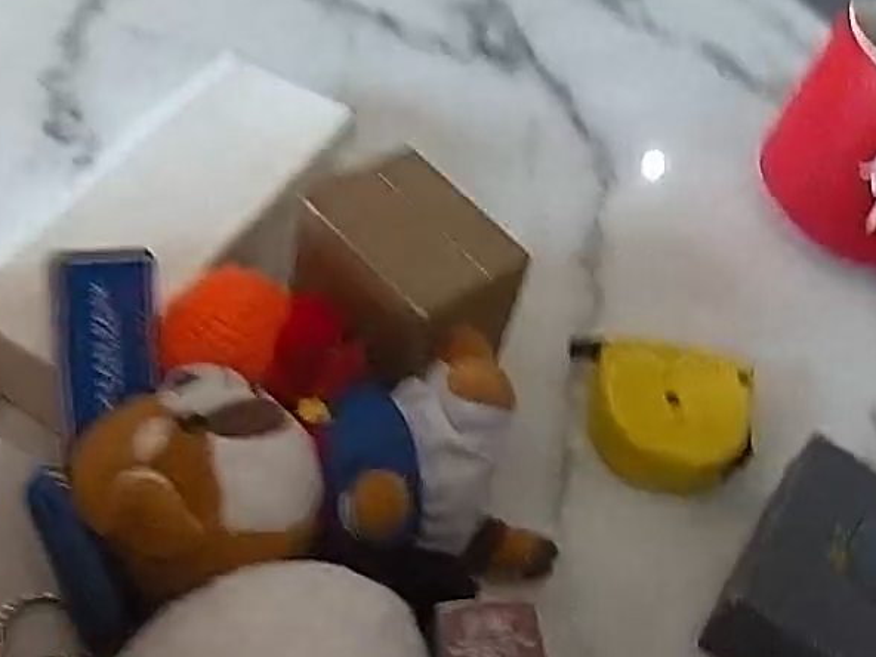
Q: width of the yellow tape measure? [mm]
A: 55
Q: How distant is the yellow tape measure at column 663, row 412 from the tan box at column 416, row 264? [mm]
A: 96
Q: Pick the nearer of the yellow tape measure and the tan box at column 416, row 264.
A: tan box
